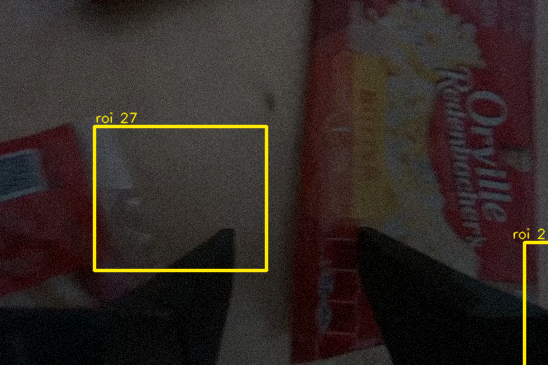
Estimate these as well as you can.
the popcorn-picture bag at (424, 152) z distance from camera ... 0.116 metres
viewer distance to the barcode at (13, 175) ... 0.086 metres
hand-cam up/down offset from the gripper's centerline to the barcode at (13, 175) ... up: 0.028 metres
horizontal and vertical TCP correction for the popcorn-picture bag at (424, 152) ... right: 0.047 metres, then up: 0.026 metres
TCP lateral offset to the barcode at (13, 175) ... left: 0.076 metres
